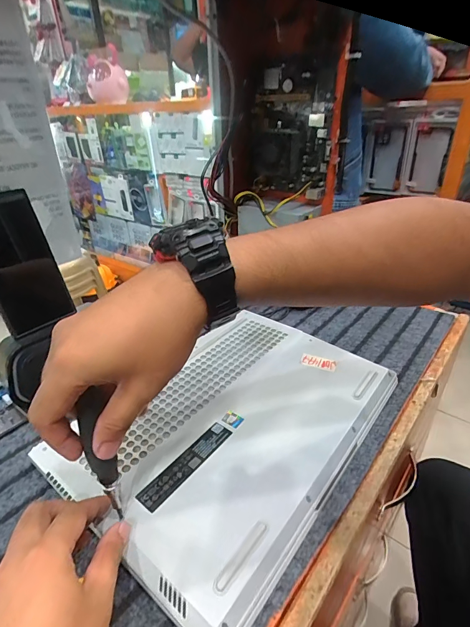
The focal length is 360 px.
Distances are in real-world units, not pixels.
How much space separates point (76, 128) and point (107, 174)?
0.854 ft

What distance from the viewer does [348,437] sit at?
1.241 feet

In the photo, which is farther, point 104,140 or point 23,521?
point 104,140

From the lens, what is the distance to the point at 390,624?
87.1 centimetres

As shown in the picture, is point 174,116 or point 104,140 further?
point 104,140

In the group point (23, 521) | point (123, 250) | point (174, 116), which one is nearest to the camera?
point (23, 521)

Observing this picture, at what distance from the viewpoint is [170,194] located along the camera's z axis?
1.587m

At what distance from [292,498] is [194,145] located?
4.397 feet

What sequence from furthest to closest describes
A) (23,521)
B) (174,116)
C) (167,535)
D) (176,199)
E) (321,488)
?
(176,199) → (174,116) → (321,488) → (167,535) → (23,521)

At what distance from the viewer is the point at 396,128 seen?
96.4 cm

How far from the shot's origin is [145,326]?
0.675ft

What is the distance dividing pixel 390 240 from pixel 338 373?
247mm

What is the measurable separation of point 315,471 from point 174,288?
23.7 cm

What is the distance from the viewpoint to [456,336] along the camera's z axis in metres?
0.575

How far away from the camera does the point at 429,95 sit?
2.779 feet

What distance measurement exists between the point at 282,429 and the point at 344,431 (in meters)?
0.066

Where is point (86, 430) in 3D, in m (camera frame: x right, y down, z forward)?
(-0.101, 0.080, 0.244)

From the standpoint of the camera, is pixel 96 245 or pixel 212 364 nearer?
pixel 212 364

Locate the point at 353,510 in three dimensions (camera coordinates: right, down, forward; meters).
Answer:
(0.109, 0.182, 0.332)

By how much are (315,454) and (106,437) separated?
212 millimetres

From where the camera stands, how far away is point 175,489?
1.057 ft

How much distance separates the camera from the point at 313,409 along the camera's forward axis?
0.408m

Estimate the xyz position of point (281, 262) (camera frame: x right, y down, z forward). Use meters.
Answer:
(0.029, -0.032, 0.226)
